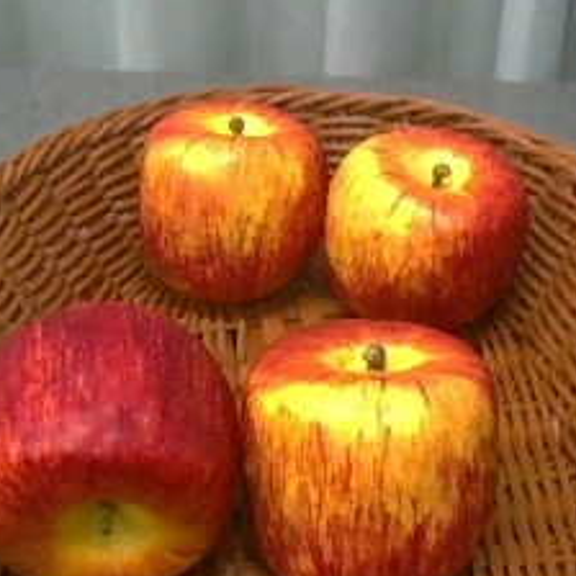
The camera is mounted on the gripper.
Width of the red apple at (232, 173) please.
Just about 7 cm.
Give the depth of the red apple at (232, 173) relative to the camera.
Somewhere near 36 cm.
